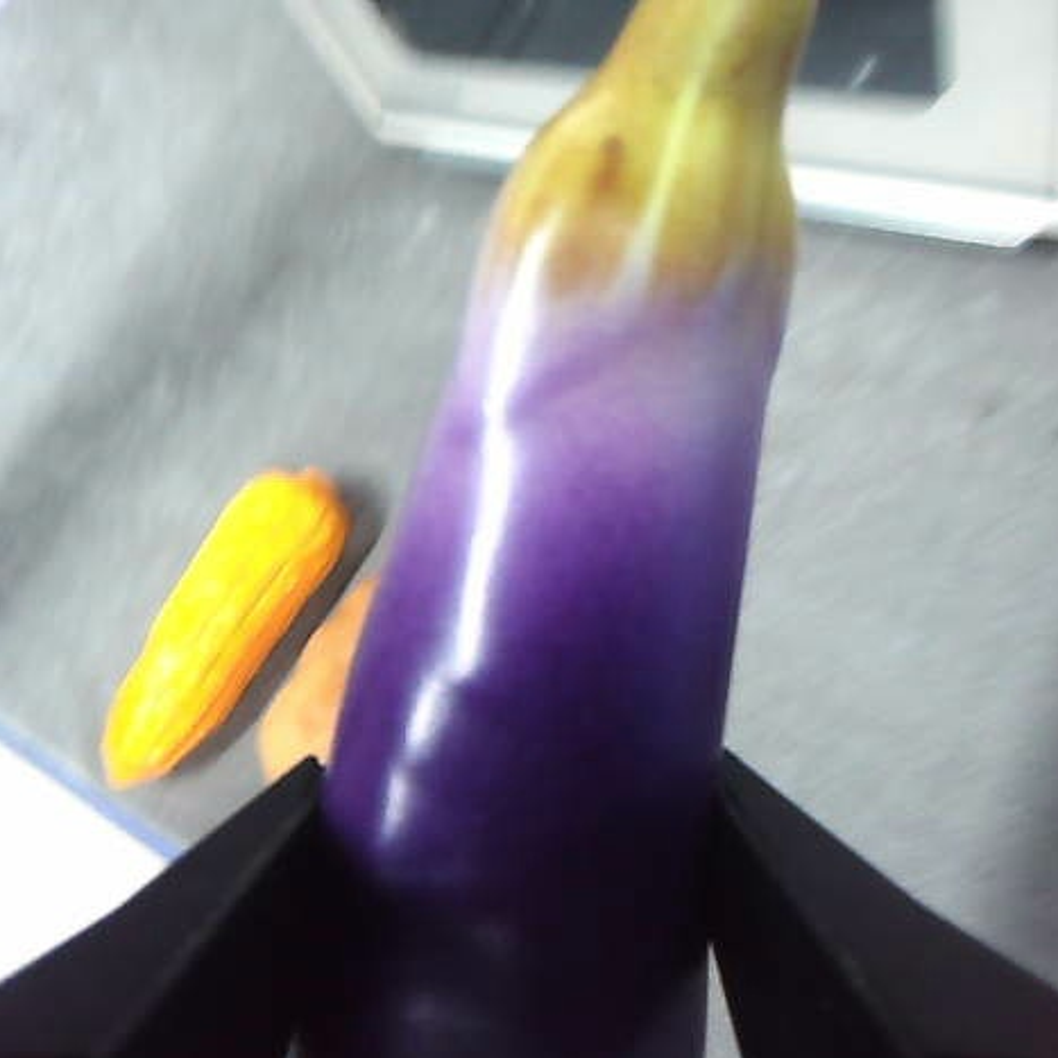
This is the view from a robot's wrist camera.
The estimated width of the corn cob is 4.4 cm.
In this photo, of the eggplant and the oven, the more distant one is the oven.
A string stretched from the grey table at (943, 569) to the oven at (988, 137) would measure 13.2 cm.
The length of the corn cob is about 14.3 cm.
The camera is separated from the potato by 34.2 cm.
